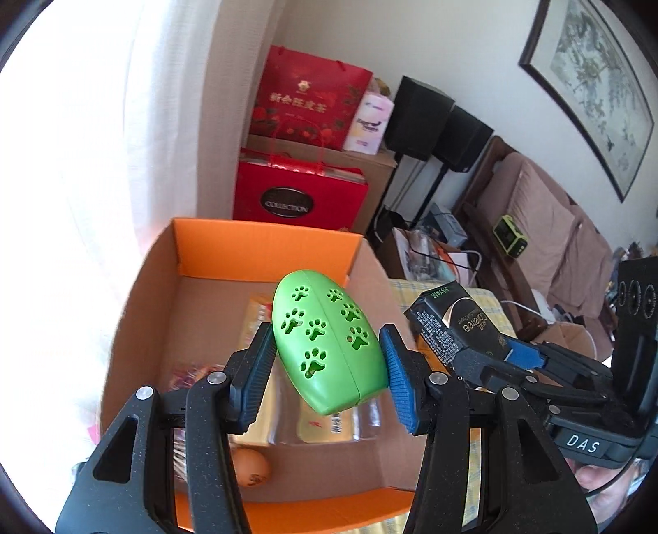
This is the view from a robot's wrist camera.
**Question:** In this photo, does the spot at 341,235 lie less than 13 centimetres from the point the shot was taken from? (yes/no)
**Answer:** No.

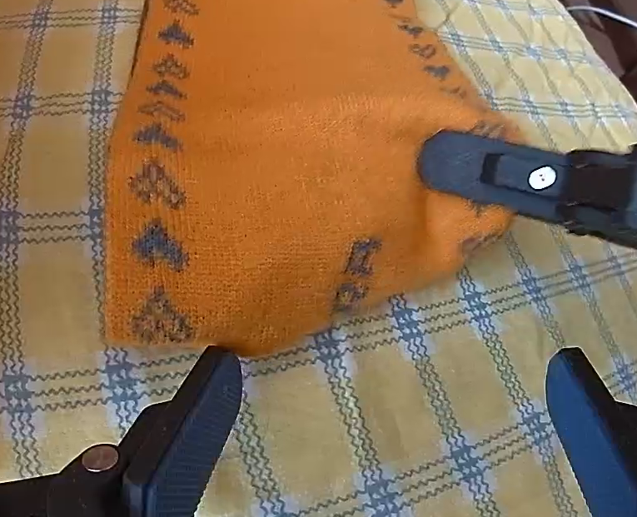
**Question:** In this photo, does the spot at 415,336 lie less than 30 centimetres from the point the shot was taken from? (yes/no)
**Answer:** Yes.

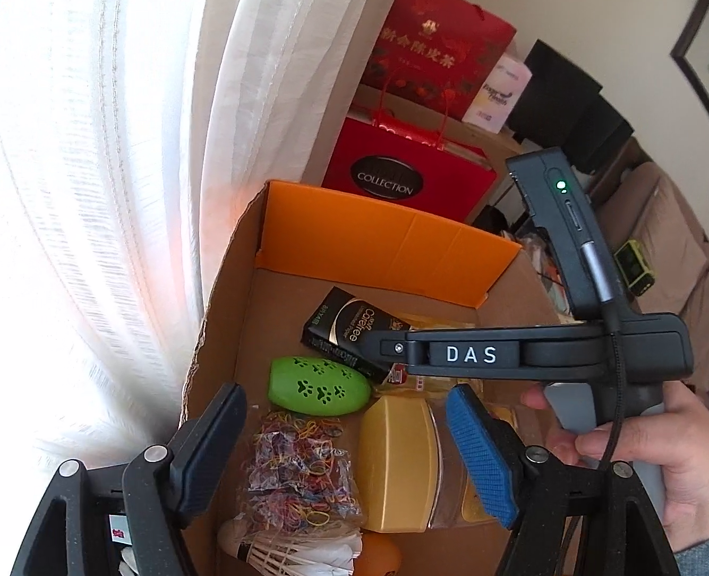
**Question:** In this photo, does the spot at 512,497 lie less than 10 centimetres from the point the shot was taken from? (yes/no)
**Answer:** Yes.

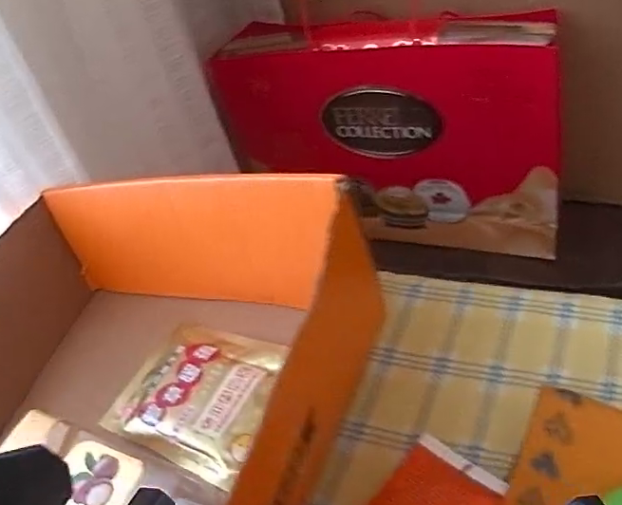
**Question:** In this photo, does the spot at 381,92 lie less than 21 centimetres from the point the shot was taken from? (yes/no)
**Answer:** No.

